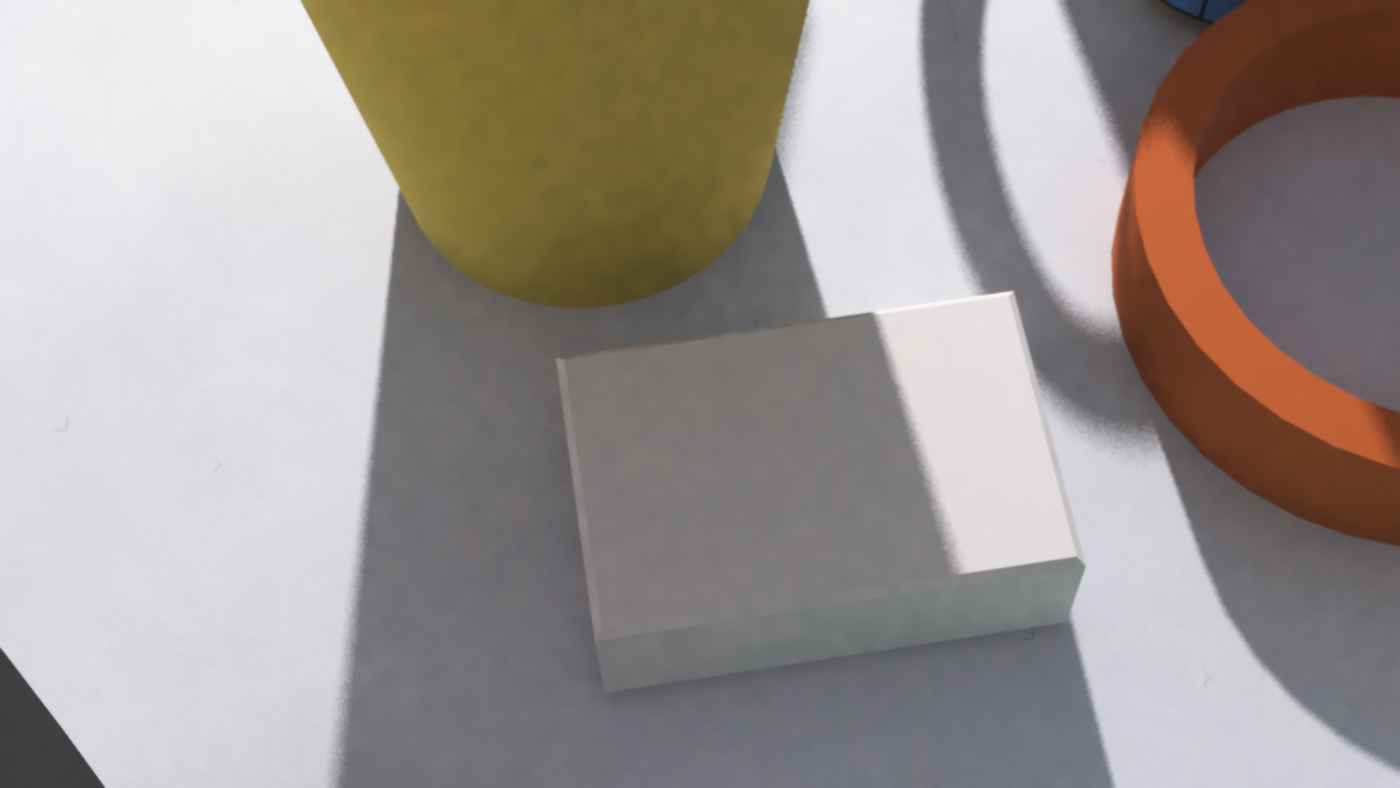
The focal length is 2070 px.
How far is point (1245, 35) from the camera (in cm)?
33.2
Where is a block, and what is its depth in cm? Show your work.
Position in the image: (816, 491)
Endpoints: (579, 525), (1055, 453)
Size in the image = sqrt((1055 - 579)^2 + (525 - 453)^2) = 481 px
Actual size: about 6.9 cm
Depth = focal length * actual size / size in the image = 2070 * 6.9 / 481 = 29.7 cm
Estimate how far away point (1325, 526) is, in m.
0.32
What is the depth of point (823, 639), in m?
0.30
